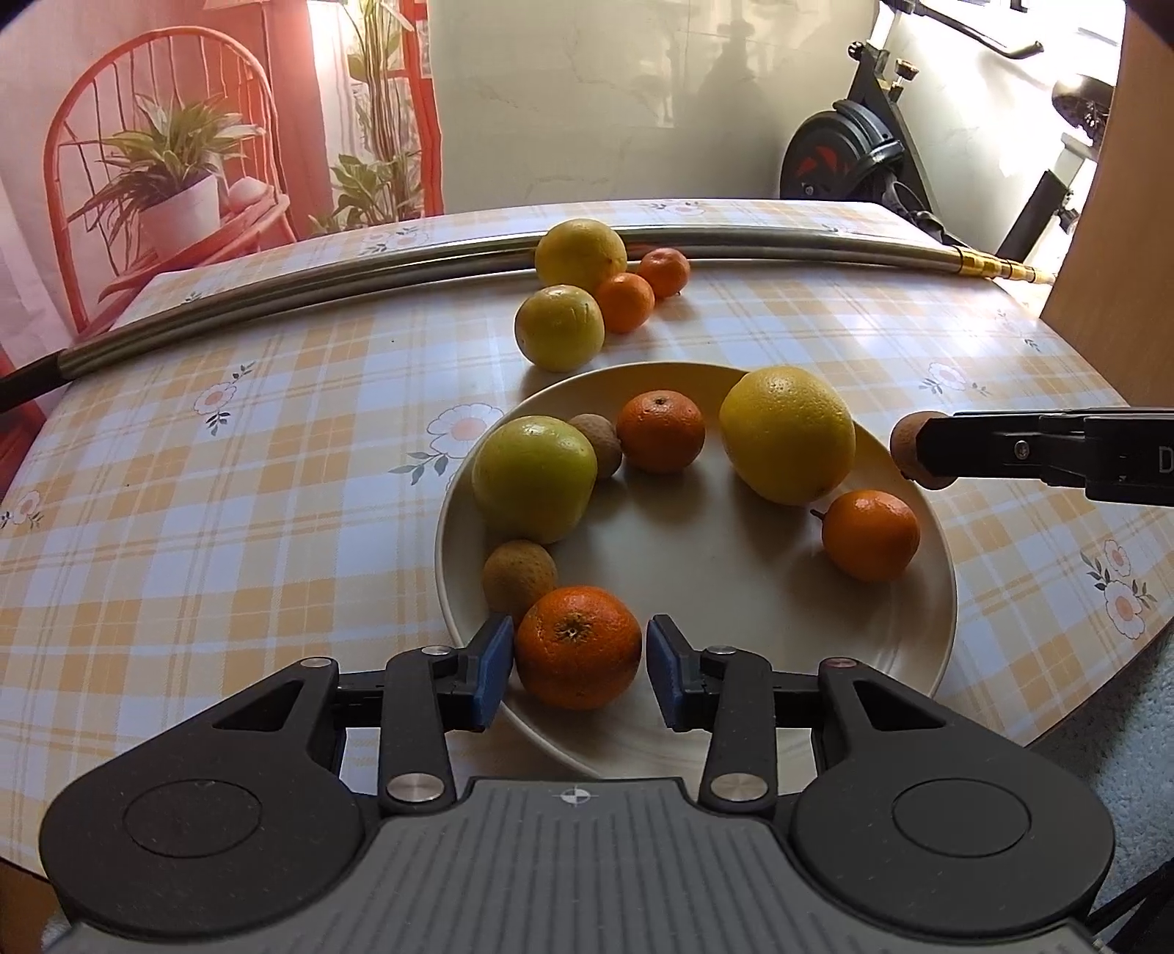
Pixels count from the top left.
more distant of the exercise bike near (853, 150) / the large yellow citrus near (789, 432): the exercise bike
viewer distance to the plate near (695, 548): 213mm
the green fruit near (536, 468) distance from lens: 185mm
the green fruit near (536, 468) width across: 42mm
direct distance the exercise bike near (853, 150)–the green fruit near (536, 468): 1303mm
